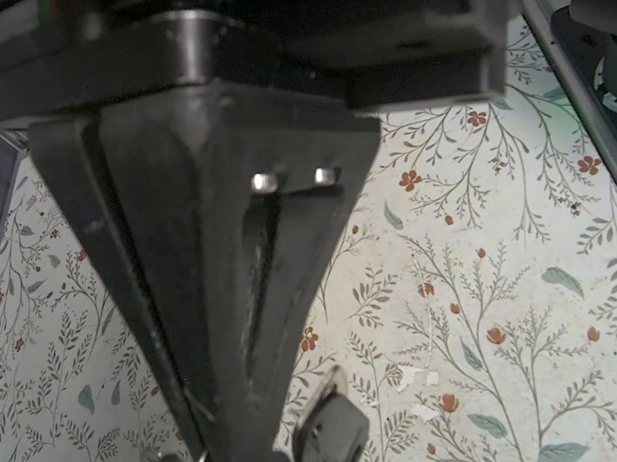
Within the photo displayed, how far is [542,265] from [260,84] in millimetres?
365

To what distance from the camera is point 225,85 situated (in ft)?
0.21

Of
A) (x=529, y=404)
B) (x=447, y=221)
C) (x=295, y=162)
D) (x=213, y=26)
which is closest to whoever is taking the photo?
(x=213, y=26)

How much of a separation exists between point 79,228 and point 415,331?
345 millimetres

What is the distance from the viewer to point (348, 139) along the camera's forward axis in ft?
0.33

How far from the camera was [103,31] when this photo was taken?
0.07 metres

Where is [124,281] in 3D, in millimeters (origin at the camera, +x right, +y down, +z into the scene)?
(-35, 9, 86)

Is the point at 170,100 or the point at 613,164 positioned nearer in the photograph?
the point at 170,100

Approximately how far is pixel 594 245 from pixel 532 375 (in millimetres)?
100

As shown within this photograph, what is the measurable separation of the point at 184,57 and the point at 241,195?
0.02 meters

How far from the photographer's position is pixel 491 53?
0.289 feet

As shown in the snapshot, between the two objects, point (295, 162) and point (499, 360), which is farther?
point (499, 360)

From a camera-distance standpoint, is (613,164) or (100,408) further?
(100,408)

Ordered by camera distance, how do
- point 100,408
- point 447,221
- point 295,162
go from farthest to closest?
point 100,408 > point 447,221 > point 295,162

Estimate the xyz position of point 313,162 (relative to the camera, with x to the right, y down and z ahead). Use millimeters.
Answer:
(0, -12, 92)

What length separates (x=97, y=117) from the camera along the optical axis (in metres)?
0.07

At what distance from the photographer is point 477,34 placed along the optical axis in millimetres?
75

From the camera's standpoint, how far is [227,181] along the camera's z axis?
0.230 ft

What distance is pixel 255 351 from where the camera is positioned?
10.5 centimetres

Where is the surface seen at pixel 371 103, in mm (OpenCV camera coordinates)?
(12, -24, 98)

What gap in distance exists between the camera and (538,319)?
1.236 ft

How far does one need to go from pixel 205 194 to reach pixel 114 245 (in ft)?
0.09

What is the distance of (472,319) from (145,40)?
1.201 feet
